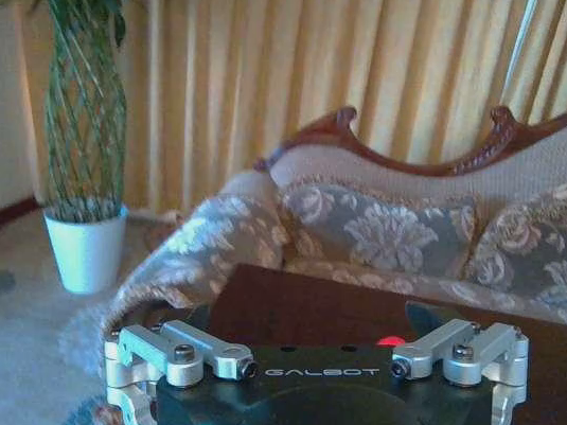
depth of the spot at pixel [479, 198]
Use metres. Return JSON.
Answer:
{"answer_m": 1.47}
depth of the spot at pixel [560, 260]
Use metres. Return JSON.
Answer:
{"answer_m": 1.32}
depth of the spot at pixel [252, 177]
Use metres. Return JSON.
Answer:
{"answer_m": 1.64}
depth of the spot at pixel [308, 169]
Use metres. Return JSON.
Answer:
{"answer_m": 1.59}
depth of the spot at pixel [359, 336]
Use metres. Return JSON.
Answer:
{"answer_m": 0.45}
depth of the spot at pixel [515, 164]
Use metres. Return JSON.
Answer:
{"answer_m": 1.54}
